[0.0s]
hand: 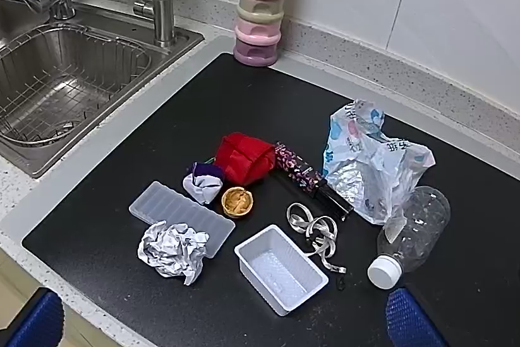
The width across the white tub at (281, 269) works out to 5.8 centimeters.
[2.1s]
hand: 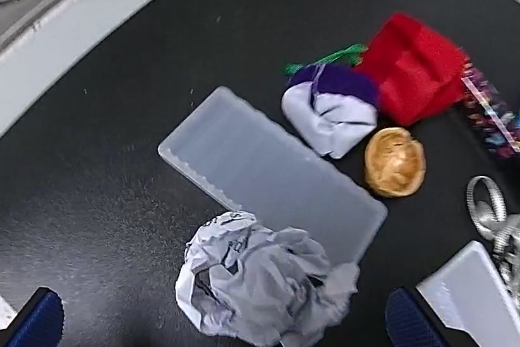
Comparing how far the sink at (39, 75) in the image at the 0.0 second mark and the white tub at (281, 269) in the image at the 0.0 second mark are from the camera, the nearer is the white tub.
